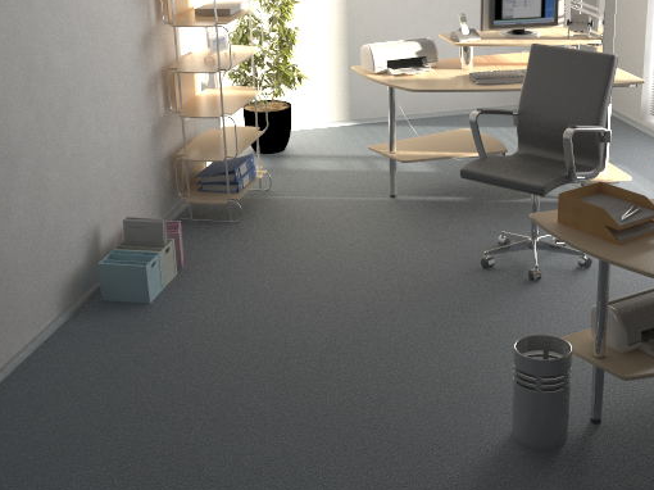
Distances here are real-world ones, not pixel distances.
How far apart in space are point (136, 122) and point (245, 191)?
2.71 feet

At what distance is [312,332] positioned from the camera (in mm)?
5132

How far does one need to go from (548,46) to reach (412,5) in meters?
2.65

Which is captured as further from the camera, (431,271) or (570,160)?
(431,271)

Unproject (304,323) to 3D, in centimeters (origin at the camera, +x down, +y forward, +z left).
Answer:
(36, 522, 10)

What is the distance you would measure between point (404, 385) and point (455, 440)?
0.47 meters

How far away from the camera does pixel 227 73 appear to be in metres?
8.11

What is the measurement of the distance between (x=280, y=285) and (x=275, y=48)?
257 cm

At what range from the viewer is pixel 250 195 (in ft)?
22.9

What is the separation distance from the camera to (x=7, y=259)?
16.0ft

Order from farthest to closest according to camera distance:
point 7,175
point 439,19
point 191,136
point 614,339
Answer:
point 439,19 → point 191,136 → point 7,175 → point 614,339

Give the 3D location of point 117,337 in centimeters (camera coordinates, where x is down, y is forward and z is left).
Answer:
(42, 516, 94)

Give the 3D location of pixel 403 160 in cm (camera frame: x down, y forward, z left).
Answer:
(-49, 659, -44)

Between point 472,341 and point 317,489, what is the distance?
51.0 inches

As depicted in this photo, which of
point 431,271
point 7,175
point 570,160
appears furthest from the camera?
point 431,271

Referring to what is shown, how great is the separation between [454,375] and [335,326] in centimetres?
71

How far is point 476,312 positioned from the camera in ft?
17.3

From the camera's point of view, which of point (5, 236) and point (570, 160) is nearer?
point (5, 236)

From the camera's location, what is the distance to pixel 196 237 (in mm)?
6318

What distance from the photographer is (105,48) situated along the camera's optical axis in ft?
18.6

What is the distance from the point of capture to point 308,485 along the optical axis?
3.98 meters

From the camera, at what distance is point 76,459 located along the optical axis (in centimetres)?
421
